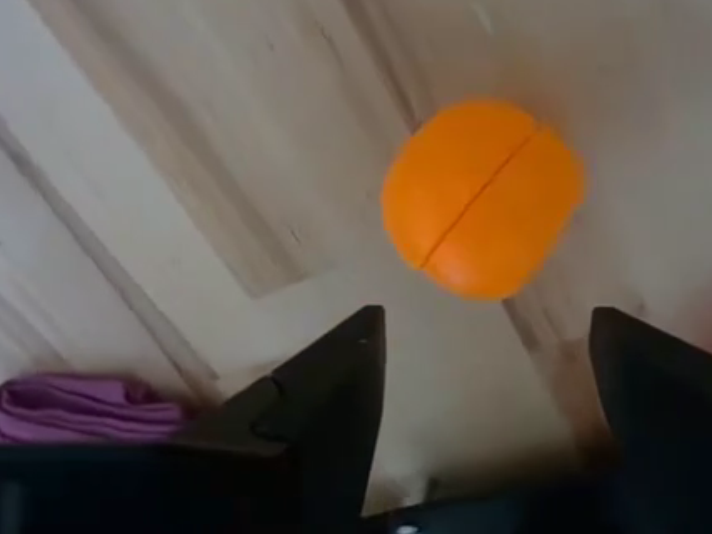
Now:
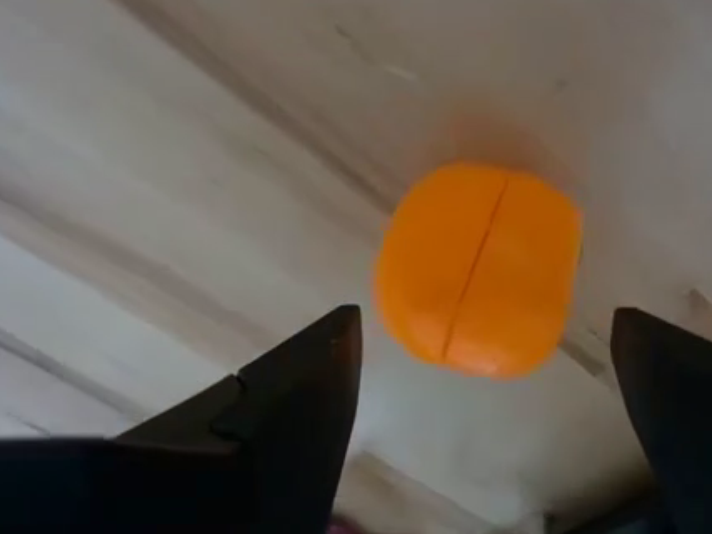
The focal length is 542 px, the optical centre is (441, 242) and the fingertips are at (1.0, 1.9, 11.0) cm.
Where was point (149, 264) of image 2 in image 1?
[176, 102]
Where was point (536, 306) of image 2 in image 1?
[527, 238]
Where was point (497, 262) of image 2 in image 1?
[509, 189]
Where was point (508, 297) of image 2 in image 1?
[507, 221]
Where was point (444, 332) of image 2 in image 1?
[435, 237]
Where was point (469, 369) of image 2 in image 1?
[444, 277]
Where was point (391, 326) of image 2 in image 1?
[388, 221]
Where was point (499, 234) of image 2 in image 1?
[514, 168]
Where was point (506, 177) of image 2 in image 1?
[534, 126]
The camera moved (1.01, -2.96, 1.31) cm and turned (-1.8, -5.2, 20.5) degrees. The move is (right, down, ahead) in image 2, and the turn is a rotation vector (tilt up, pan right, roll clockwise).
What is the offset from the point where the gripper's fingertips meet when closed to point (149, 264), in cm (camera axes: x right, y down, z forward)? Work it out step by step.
In image 1: (176, 102)
Lens distortion: small
Corrected for the turn = (176, 102) rotated by (1.8, 5.2, -20.5) degrees = (199, 180)
Parallax in y = 180 - 264 = -84 px
Pixels from centre = 180 - 242 = -62 px
Depth = (focal length * move down - pixels from centre * move ahead) / parallax = (542 * (-2.96) - (-62) * 1.31) / (-84) = (-1604.32 - (-81.22)) / (-84) = -1523.1 / (-84) = 18.1 cm
Right of the camera = (x - centre x) * depth / focal length = (149 - 441) * 18.1 / 542 = -9.8 cm
Down from the camera = (y - centre y) * depth / focal length = (264 - 242) * 18.1 / 542 = 0.7 cm
Offset = (right, down, depth) - fingertips = (-9.8, 0.7, 18.1) - (1.0, 1.9, 11.0) = (-10.8, -1.2, 7.1) cm
Between the fingers? no
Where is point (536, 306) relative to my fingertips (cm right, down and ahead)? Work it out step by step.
In image 1: (527, 238)
Lens distortion: small
Corrected for the turn = (527, 238) rotated by (1.8, 5.2, -20.5) degrees = (567, 182)
Parallax in y = 182 - 306 = -124 px
Pixels from centre = 182 - 242 = -60 px
Depth = (focal length * move down - pixels from centre * move ahead) / parallax = (542 * (-2.96) - (-60) * 1.31) / (-124) = (-1604.32 - (-78.6)) / (-124) = -1525.72 / (-124) = 12.3 cm
Right of the camera = (x - centre x) * depth / focal length = (536 - 441) * 12.3 / 542 = 2.2 cm
Down from the camera = (y - centre y) * depth / focal length = (306 - 242) * 12.3 / 542 = 1.5 cm
Offset = (right, down, depth) - fingertips = (2.2, 1.5, 12.3) - (1.0, 1.9, 11.0) = (1.2, -0.4, 1.3) cm
Between the fingers? maybe
